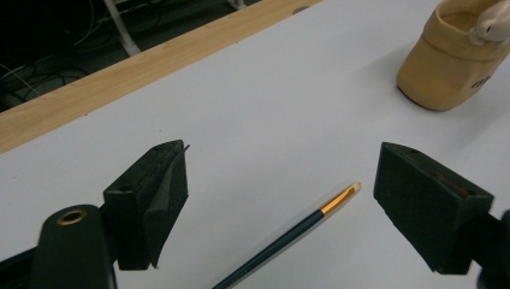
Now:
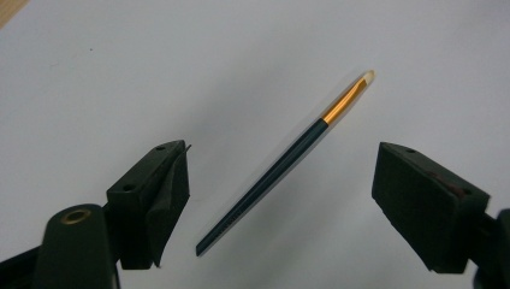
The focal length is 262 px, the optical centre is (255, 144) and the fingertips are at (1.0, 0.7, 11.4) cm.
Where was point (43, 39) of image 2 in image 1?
[129, 117]
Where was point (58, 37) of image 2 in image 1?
[139, 118]
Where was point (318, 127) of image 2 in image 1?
[316, 215]
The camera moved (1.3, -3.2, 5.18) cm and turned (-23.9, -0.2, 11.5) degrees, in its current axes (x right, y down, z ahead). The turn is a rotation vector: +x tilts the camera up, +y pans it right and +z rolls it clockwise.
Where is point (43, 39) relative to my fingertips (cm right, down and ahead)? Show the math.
Same point in image 1: (129, 117)
Lens distortion: small
Corrected for the turn = (129, 117) rotated by (23.9, 0.2, -11.5) degrees = (100, 26)
Parallax in x = 100 - 43 = 57 px
Pixels from centre = 100 - 255 = -155 px
Depth = (focal length * move right - pixels from centre * move ahead) / parallax = (262 * 1.3 - (-155) * 5.18) / 57 = (340.6 - (-802.9)) / 57 = 1143.5 / 57 = 20.1 cm
Right of the camera: about -16.4 cm
Down from the camera: about -8.2 cm
Offset = (right, down, depth) - fingertips = (-16.4, -8.2, 20.1) - (1.0, 0.7, 11.4) = (-17.4, -8.9, 8.7) cm
Between the fingers? no
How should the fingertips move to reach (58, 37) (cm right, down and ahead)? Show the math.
Same point in image 1: (139, 118)
Lens distortion: small
Corrected for the turn = (139, 118) rotated by (23.9, 0.2, -11.5) degrees = (111, 25)
Parallax in x = 111 - 58 = 53 px
Pixels from centre = 111 - 255 = -144 px
Depth = (focal length * move right - pixels from centre * move ahead) / parallax = (262 * 1.3 - (-144) * 5.18) / 53 = (340.6 - (-745.92)) / 53 = 1086.52 / 53 = 20.5 cm
Right of the camera: about -15.6 cm
Down from the camera: about -8.5 cm
Offset = (right, down, depth) - fingertips = (-15.6, -8.5, 20.5) - (1.0, 0.7, 11.4) = (-16.6, -9.2, 9.1) cm
Between the fingers? no
